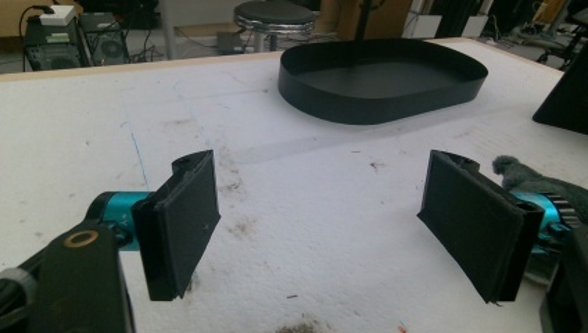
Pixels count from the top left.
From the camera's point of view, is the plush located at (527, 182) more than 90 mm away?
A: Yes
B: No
A
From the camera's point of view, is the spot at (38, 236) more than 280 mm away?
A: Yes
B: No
B
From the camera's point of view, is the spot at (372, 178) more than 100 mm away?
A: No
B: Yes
B
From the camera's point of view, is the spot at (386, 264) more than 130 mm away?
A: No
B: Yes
B
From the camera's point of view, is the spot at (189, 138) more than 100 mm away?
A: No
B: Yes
B
